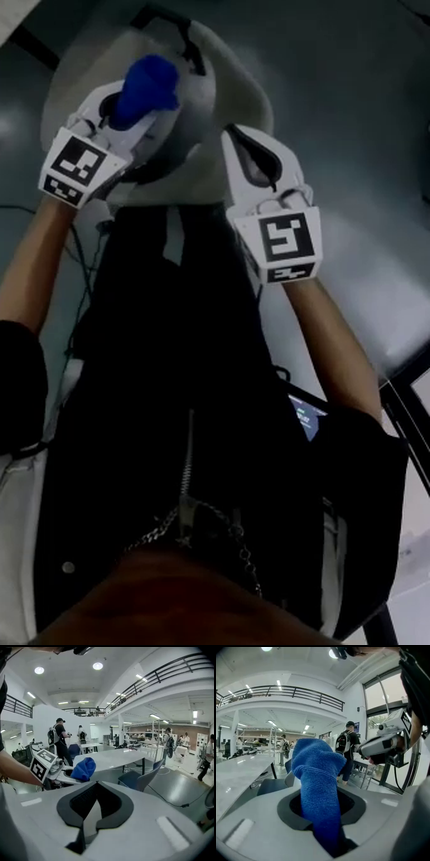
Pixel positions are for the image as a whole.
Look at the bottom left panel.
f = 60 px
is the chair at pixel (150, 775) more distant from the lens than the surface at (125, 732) nope
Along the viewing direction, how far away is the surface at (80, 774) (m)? 0.176 metres from the camera.
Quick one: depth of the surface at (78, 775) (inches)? 6.9 inches or so.
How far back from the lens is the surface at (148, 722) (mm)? 2350 millimetres or so.
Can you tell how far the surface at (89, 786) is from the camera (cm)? About 8.4 centimetres from the camera.
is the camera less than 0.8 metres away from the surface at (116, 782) nope
